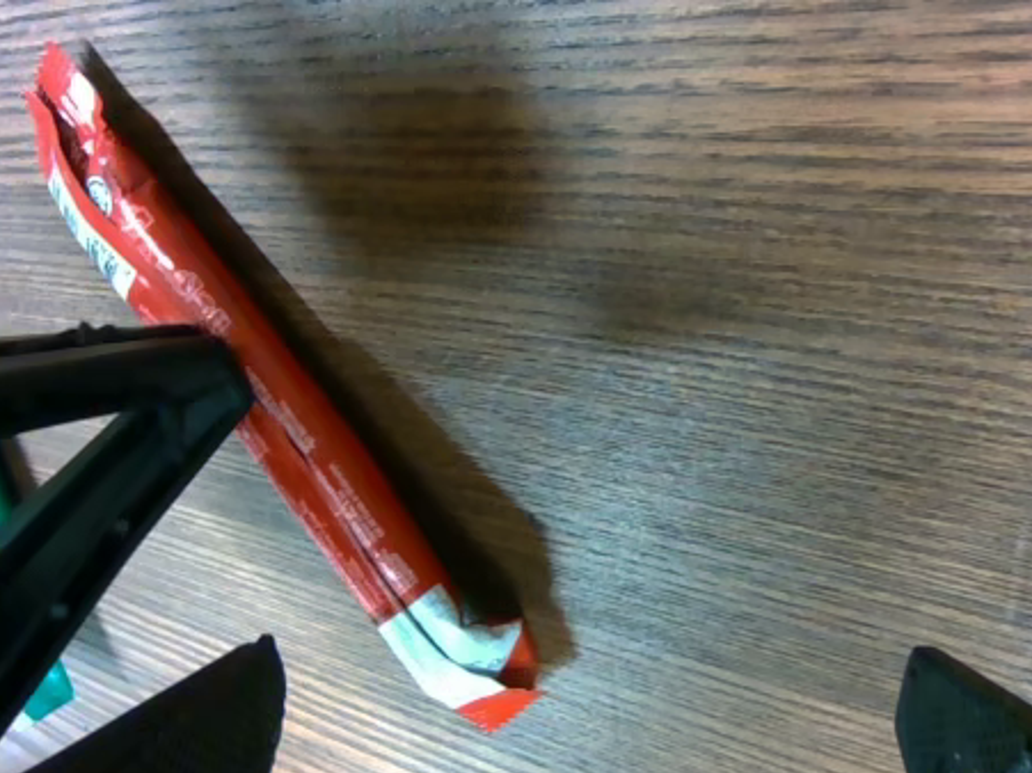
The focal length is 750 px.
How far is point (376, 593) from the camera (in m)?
0.14
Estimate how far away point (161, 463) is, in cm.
12.6
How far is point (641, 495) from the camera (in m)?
0.12
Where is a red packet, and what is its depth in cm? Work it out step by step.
Position in the image: (467, 662)
Edge pixels: (28, 101), (517, 712)
Span in the image = √((517 − 28)² + (712 − 101)²) = 783 px
Real span ≈ 15.1 cm
Depth = focal length × real span ÷ span in the image = 750 × 15.1 ÷ 783 = 14.5 cm
